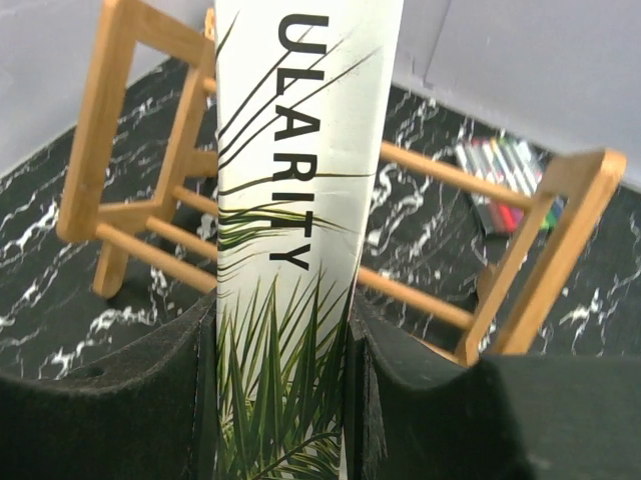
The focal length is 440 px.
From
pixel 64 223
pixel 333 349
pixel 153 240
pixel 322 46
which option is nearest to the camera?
pixel 322 46

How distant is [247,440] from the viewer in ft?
0.37

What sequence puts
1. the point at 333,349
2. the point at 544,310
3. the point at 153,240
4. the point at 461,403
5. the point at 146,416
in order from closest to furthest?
1. the point at 461,403
2. the point at 146,416
3. the point at 333,349
4. the point at 544,310
5. the point at 153,240

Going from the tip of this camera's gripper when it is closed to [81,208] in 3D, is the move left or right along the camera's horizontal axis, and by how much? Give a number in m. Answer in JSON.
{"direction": "left", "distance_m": 0.184}

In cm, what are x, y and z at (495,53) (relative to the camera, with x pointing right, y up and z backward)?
(22.3, 23.8, -56.0)

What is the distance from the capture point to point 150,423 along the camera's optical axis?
6.3 cm

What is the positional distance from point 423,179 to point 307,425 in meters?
0.47

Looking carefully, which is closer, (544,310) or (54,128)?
(544,310)

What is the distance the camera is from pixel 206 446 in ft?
0.32

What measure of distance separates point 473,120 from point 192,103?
1.257ft

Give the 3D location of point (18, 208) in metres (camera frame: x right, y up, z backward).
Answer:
(-0.356, 0.037, -0.496)

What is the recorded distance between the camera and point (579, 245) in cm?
24.4

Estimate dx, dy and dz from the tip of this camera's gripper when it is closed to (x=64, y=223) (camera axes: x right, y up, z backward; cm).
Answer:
(-19.4, 3.2, -19.4)

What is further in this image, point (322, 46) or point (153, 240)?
point (153, 240)

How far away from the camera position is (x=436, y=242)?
19.49 inches

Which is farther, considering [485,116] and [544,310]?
[485,116]

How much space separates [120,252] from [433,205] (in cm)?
35.1

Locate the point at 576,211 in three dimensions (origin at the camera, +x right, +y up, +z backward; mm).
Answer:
(142, 16, -244)

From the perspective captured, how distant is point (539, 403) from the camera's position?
0.03m

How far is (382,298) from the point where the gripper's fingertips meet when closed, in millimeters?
318

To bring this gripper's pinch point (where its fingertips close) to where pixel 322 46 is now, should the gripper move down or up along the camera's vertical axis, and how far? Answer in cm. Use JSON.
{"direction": "up", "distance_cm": 5.7}

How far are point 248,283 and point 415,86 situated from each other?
0.61m

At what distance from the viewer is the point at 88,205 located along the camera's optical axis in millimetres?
355

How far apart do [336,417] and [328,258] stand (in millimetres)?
45

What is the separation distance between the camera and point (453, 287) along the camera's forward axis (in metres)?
0.46

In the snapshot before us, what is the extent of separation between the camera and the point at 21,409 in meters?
0.04

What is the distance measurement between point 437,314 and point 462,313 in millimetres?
22
